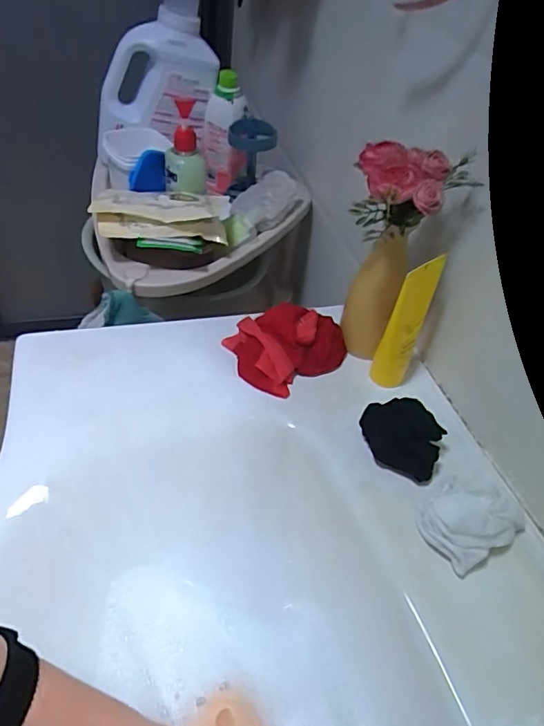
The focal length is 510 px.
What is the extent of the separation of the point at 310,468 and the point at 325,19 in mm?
670

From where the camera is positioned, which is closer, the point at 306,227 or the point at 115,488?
the point at 115,488

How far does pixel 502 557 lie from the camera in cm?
44.2

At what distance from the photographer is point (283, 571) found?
1.616 feet

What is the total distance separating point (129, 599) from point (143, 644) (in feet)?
0.13

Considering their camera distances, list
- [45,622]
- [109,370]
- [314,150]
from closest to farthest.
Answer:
[45,622]
[109,370]
[314,150]

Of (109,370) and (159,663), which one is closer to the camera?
(159,663)

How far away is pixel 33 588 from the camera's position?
0.43 meters

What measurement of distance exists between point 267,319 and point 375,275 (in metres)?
0.12

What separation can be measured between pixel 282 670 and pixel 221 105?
77.1 centimetres

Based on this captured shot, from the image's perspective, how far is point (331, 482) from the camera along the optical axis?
0.50 metres

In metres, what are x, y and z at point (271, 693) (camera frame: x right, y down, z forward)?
(0.000, 0.288, 0.441)

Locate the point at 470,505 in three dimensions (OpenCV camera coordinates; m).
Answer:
(0.164, 0.118, 0.417)

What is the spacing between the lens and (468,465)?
0.49 meters

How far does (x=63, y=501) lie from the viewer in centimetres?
46.1

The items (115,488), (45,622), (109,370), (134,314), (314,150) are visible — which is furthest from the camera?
(314,150)

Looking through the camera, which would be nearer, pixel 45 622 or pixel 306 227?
pixel 45 622

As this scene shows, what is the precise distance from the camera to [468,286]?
528 millimetres

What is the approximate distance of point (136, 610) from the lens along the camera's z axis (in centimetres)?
45.4

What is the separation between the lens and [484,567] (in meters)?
0.44

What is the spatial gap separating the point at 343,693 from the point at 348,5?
0.82 meters

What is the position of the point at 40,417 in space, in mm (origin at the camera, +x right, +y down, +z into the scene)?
(-223, 53, 488)

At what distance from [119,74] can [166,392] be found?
0.57 meters
